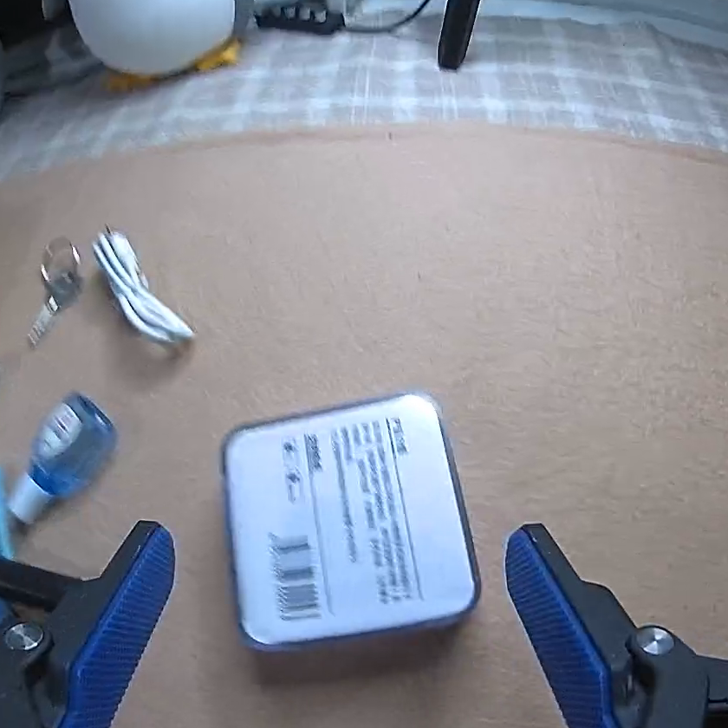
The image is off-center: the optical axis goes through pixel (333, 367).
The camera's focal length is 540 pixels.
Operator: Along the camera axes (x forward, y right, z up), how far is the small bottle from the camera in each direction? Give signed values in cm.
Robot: (18.3, -10.0, -2.1)
